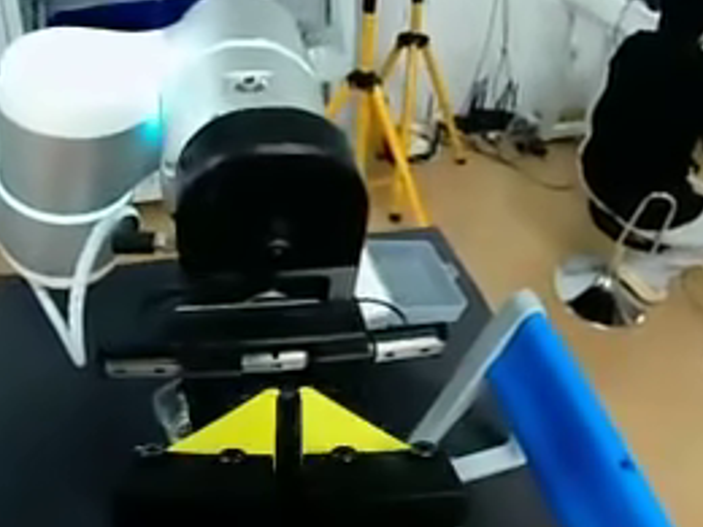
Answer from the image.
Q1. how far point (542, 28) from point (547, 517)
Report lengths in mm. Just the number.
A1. 2596

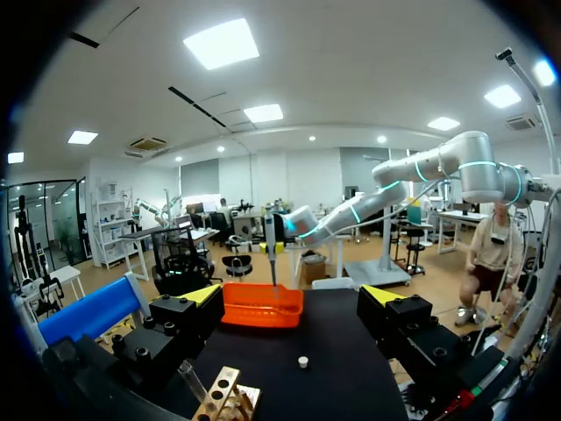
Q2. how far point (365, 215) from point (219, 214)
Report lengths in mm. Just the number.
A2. 4258

